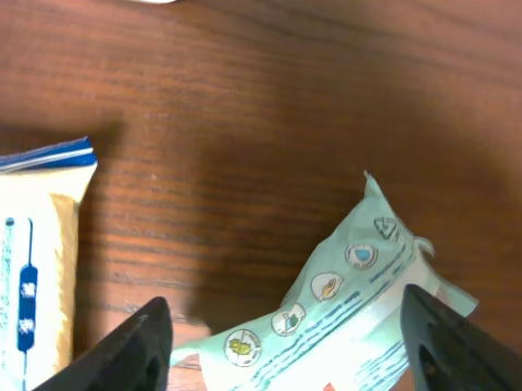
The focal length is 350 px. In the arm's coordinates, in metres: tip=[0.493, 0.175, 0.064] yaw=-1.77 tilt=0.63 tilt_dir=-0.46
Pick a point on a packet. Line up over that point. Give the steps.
Packet: at (4, 197)
Where the gripper would land: (248, 296)
Error right in the image ≈ -0.087 m
Error up in the image ≈ 0.037 m
Image right, in the arm's axes = (cos(yaw), sin(yaw)) = (cos(-1.77), sin(-1.77)) = (-0.198, -0.980)
Image up, in the arm's axes = (-sin(yaw), cos(yaw)) = (0.980, -0.198)
Move = error right × image right + error up × image up = -0.087 × (-0.198, -0.980) + 0.037 × (0.980, -0.198) = (0.053, 0.078) m
New position = tip + move = (0.493, 0.175) + (0.053, 0.078) = (0.546, 0.253) m
Length of the move = √(0.053² + 0.078²) = 0.094 m
Lined up already (within 0.02 m)? 0.094 ≥ 0.02, so no
